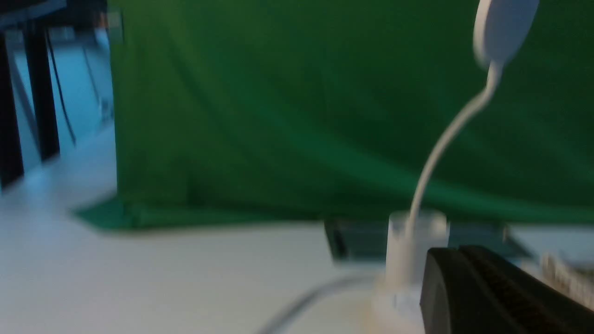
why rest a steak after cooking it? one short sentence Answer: Resting lets the juices settle back through the meat so fewer run out when you cut it.
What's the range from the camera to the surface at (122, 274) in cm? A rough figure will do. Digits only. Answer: 50
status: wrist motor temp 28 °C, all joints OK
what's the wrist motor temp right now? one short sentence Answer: The wrist motor temperature is 28 °C.
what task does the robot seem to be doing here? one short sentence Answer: It seems to be approaching or reaching towards the white object with a curved neck on the table, though the exact task isn't clear.
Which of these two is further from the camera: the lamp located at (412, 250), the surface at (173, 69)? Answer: surface at (173, 69)
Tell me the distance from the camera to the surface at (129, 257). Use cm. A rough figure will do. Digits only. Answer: 54
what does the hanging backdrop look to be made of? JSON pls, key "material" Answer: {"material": "fabric"}
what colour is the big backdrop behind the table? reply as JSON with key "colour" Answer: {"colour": "green"}
